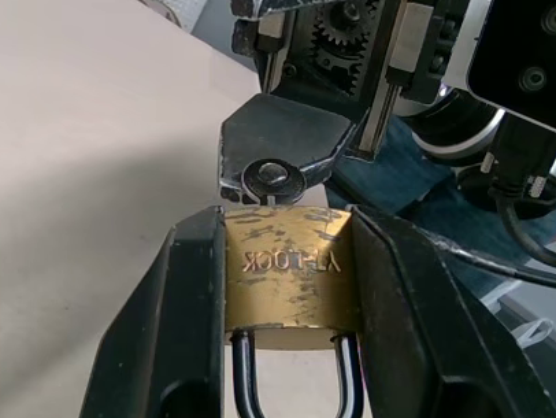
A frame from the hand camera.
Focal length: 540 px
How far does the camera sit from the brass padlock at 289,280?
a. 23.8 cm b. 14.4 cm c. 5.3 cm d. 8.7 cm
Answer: d. 8.7 cm
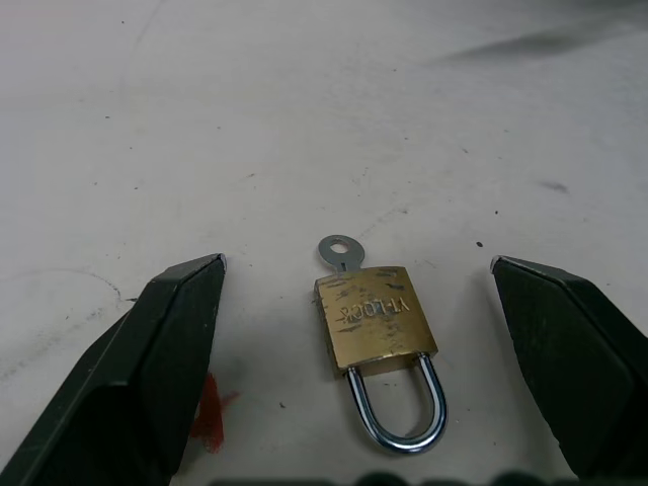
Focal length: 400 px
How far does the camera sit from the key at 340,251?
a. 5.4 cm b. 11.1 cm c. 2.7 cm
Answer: b. 11.1 cm
